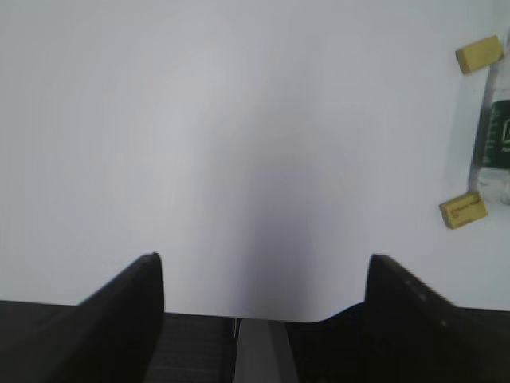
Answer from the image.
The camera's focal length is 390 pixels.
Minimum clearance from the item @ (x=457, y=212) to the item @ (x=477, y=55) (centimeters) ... 9.7
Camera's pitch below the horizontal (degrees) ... 83
